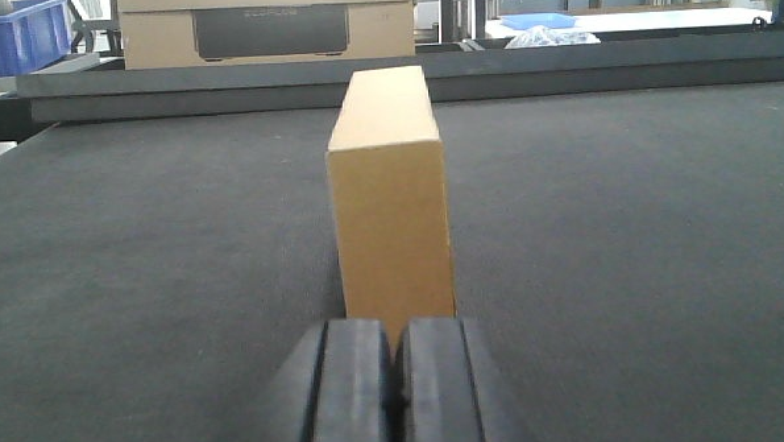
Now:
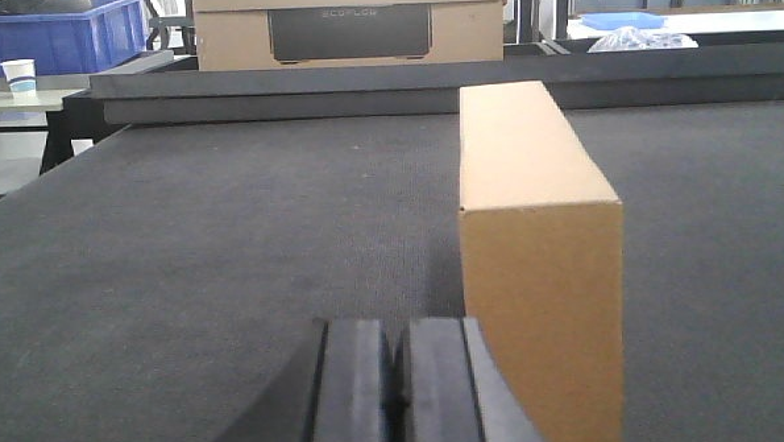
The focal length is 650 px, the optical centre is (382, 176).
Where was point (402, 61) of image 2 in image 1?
[321, 57]
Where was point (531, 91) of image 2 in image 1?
[408, 72]
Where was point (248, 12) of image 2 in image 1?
[173, 12]
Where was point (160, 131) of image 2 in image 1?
[88, 127]
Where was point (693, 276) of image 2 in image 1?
[556, 228]
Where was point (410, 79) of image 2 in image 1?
[330, 74]
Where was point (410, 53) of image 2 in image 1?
[329, 50]
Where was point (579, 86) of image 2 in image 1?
[483, 78]
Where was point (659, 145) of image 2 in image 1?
[548, 128]
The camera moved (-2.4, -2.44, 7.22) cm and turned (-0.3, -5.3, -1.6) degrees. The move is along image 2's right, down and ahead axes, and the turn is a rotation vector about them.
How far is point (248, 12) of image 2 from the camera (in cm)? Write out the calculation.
Match in image 1: (173, 12)
Lens distortion: small
Without the rotation = (173, 12) rotated by (0.3, 5.3, 1.6) degrees = (242, 8)
Disparity in x = 242 - 248 = -6 px, too small to triangulate
Estimated depth ≈ 98.1 cm
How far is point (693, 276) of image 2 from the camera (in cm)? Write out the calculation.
Match in image 1: (556, 228)
Lens distortion: small
Without the rotation = (556, 228) rotated by (0.3, 5.3, 1.6) degrees = (621, 232)
Disparity in x = 621 - 693 = -72 px
Pixels from centre = 621 - 382 = 239 px
Depth = (focal length * move right - pixels from centre * move ahead) / disparity = (650 * (-2.4) - 239 * 7.22) / (-72) = (-1560 - 1725.58) / (-72) = -3285.58 / (-72) = 45.6 cm
